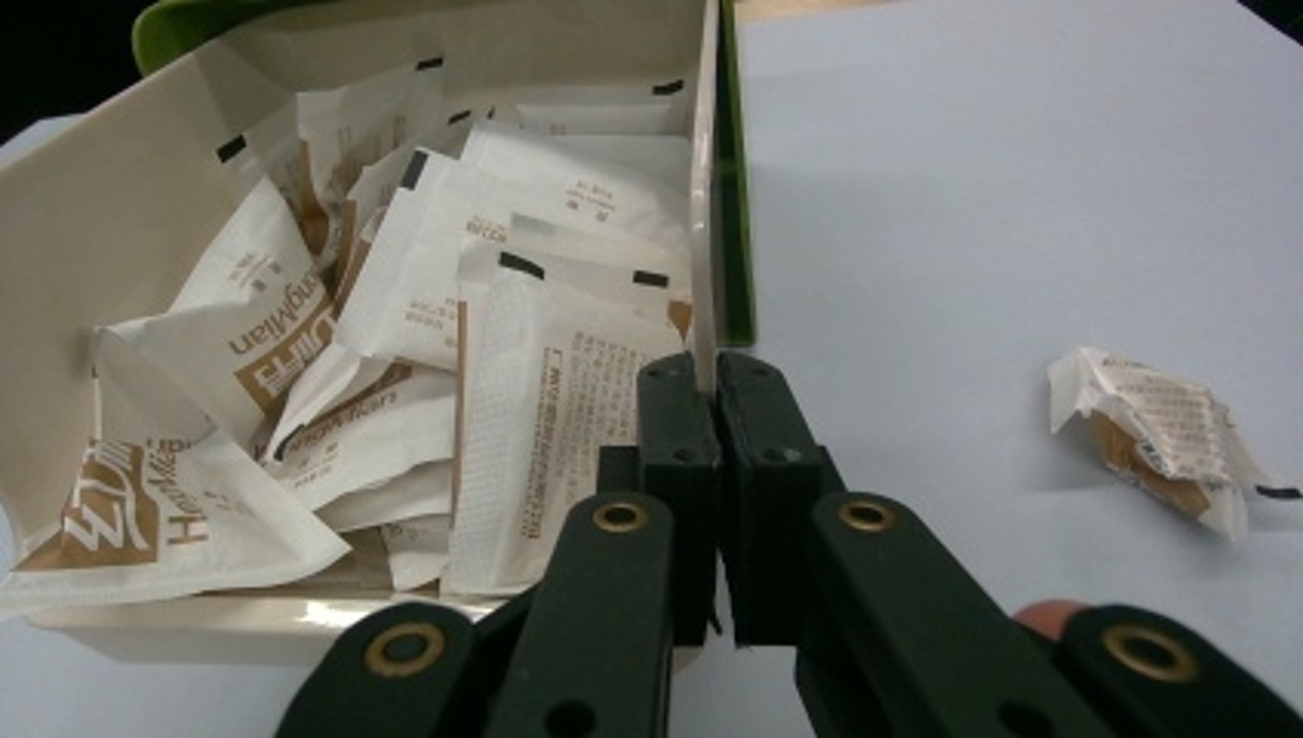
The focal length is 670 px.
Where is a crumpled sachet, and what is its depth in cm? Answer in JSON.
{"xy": [1157, 432], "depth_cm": 16.5}
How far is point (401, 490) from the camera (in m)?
0.139
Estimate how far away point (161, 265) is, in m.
0.156
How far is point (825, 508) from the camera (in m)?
0.070
